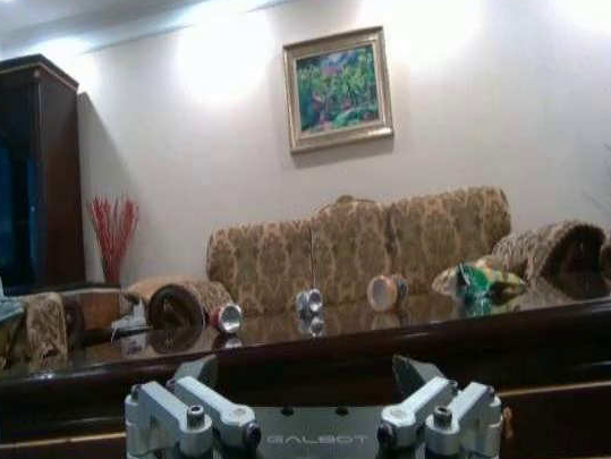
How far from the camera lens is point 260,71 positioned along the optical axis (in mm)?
2982

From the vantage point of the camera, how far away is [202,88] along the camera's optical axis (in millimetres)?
3007

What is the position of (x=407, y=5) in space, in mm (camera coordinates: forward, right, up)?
(2920, 781, 1299)

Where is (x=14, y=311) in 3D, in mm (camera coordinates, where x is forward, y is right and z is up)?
(1375, -1153, -242)

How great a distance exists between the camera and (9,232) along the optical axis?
2.615 meters

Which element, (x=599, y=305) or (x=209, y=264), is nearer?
(x=599, y=305)

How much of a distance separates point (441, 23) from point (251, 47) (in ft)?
4.870

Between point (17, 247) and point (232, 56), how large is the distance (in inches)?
77.76

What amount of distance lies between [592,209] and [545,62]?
2.808 feet

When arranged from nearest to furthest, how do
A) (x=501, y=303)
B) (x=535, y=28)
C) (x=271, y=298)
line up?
(x=501, y=303) < (x=271, y=298) < (x=535, y=28)

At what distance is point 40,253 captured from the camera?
2.585 metres

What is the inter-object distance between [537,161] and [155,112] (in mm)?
2960

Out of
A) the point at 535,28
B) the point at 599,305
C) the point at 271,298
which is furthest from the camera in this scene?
the point at 535,28

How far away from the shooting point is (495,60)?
9.281 ft

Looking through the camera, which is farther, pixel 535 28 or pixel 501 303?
pixel 535 28

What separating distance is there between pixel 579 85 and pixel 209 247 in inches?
110.51

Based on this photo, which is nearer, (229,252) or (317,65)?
(229,252)

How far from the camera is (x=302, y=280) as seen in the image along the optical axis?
2.448m

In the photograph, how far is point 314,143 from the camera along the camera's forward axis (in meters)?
2.889

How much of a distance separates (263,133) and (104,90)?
4.660 feet

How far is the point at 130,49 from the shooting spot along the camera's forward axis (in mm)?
3083

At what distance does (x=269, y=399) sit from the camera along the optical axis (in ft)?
2.099

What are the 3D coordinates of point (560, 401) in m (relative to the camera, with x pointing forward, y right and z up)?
(0.617, 0.420, -0.214)
